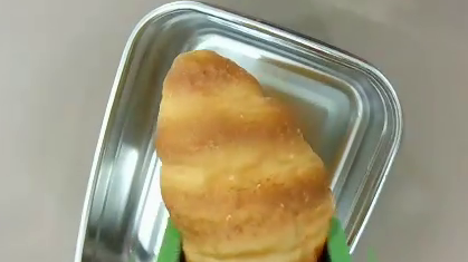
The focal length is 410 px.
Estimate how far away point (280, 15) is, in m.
0.216
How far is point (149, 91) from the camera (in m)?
0.208
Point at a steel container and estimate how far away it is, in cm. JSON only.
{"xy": [365, 115], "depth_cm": 21.3}
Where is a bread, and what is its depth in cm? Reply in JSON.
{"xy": [237, 194], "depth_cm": 11.2}
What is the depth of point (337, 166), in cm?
22.1
